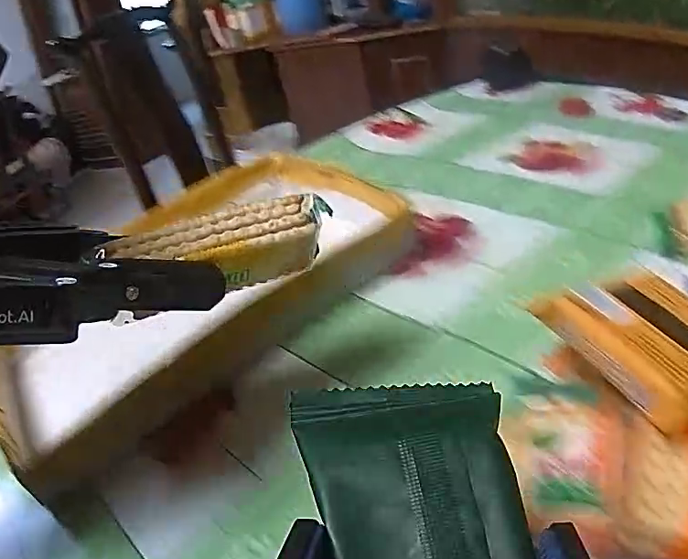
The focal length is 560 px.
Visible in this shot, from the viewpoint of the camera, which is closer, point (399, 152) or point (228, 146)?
point (399, 152)

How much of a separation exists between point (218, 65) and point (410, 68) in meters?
0.98

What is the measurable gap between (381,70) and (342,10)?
33.7 centimetres

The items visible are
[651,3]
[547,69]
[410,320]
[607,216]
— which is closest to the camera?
[410,320]

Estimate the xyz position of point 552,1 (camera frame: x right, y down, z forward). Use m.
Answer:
(0.487, -0.734, 1.243)

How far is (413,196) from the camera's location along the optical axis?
0.46 metres

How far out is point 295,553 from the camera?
0.315ft

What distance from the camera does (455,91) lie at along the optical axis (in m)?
0.70

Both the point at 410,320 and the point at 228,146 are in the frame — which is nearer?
the point at 410,320

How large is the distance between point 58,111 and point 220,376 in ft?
14.90

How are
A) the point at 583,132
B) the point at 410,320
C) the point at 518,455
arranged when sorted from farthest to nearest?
1. the point at 583,132
2. the point at 410,320
3. the point at 518,455

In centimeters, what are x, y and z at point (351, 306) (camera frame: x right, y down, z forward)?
(0.5, 1.6, 34.2)

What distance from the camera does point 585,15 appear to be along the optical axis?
3.914ft

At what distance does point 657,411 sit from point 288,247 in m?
0.16

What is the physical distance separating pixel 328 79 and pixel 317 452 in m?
1.70

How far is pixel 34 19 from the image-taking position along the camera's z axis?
3.85m

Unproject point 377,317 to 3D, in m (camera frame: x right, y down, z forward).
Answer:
(0.019, 0.022, 0.326)

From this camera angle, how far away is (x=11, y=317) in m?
0.15

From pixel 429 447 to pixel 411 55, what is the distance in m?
1.58

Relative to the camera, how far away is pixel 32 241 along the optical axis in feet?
0.75

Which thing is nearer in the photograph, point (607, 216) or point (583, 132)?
point (607, 216)

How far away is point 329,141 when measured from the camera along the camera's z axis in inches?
23.08

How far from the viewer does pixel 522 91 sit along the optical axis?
0.66 metres
